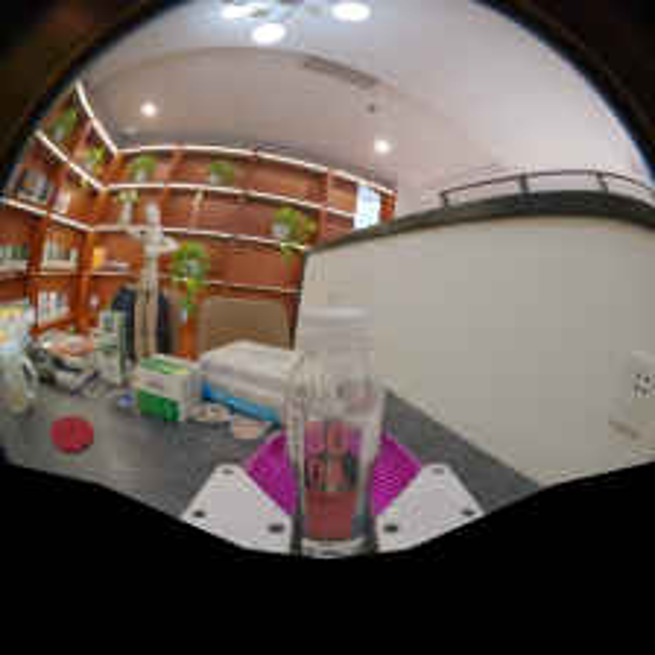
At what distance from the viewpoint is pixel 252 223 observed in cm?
212.2

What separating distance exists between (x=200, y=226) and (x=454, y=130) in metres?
2.29

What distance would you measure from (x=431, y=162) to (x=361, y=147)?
676 mm

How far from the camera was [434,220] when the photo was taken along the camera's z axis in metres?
0.47

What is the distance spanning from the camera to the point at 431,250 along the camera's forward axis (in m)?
0.50

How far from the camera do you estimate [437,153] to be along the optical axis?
1.72 metres

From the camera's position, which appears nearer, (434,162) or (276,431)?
(276,431)

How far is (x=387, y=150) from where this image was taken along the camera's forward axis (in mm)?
1858

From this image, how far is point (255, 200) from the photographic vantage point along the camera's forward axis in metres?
2.08

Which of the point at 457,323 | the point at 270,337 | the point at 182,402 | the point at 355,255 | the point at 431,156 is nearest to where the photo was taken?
the point at 182,402

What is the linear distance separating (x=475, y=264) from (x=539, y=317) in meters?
0.16

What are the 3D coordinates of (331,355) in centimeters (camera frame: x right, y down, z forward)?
(0.1, 1.1, 9.8)

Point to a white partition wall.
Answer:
[513,323]

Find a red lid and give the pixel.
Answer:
(74,437)

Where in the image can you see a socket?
(635, 390)

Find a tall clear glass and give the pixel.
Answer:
(334, 428)

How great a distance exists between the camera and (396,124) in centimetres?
145.2

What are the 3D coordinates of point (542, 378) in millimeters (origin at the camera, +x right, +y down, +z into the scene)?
(305, 75, 260)

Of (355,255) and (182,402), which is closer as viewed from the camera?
(182,402)

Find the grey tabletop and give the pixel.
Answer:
[133,469]

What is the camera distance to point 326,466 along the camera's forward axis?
9.5 centimetres

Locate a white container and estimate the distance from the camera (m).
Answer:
[250, 372], 0.378 m

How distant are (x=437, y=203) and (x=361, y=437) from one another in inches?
110.93
